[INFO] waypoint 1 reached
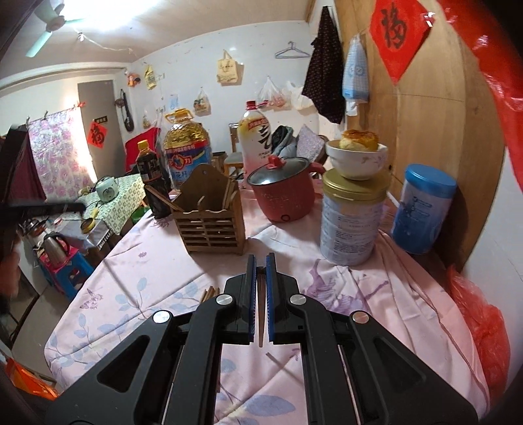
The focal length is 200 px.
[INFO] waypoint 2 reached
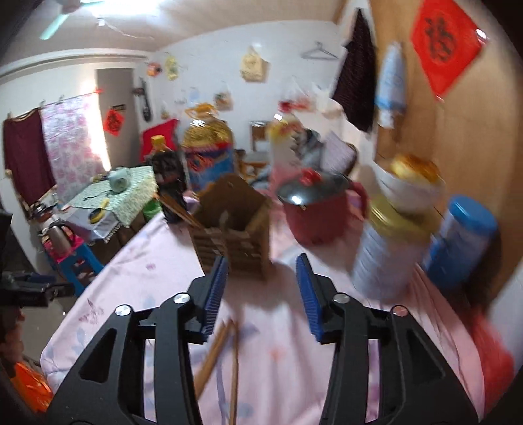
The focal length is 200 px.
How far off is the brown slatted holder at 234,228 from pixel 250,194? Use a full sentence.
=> distance from pixel 250,194 to the brown slatted holder at 234,228 is roughly 70 millimetres
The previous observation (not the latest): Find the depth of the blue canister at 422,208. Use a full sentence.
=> Measured from the camera, the blue canister at 422,208 is 311 millimetres away.
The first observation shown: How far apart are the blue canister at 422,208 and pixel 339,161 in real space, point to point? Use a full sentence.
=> The distance from the blue canister at 422,208 to pixel 339,161 is 208 millimetres.
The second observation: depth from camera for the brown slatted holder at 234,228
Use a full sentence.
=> The brown slatted holder at 234,228 lies at roughly 370 millimetres from the camera.
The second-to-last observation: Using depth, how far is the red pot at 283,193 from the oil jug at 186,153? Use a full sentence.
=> As the crow flies, the red pot at 283,193 to the oil jug at 186,153 is 352 millimetres.
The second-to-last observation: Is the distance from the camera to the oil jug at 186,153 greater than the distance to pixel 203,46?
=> nope
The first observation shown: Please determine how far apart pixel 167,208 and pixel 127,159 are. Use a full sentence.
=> Going straight from pixel 167,208 to pixel 127,159 covers 2588 millimetres.
